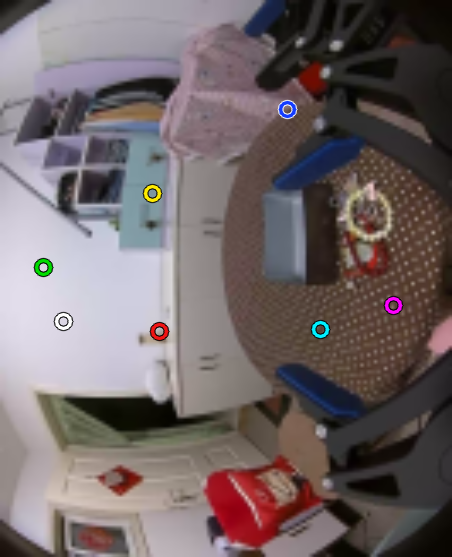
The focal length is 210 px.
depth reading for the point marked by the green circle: 1179 millimetres.
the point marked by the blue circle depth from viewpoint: 314 millimetres.
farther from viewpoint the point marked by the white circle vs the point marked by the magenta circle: The point marked by the white circle.
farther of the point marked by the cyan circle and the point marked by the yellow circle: The point marked by the yellow circle.
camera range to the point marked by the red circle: 1513 millimetres.
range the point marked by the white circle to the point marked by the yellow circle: 1099 millimetres.
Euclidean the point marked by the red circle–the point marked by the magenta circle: 1513 millimetres.
